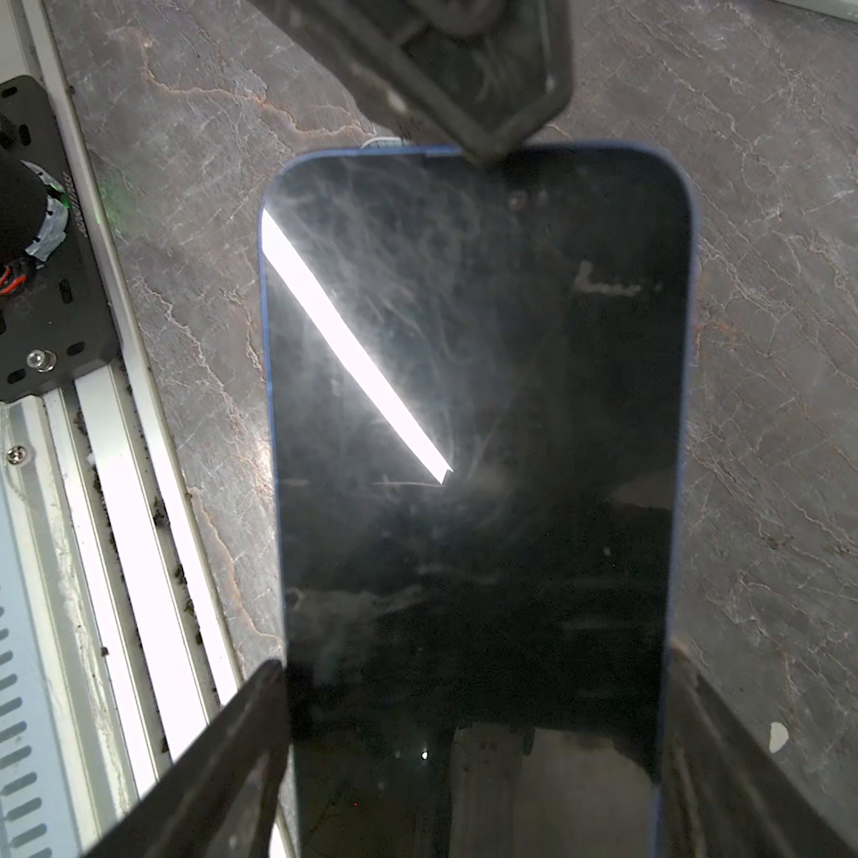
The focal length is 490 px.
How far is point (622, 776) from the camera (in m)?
0.091
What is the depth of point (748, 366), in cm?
26.4
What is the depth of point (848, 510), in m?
0.247
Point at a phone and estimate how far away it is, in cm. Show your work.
Location: (475, 302)
Opposite edges: (276, 501), (675, 499)
Apparent span = sqrt((675 - 276)**2 + (501 - 499)**2) = 399 px
Real span ~ 7.0 cm
Depth = focal length * real span / apparent span = 490 * 7.0 / 399 = 8.6 cm
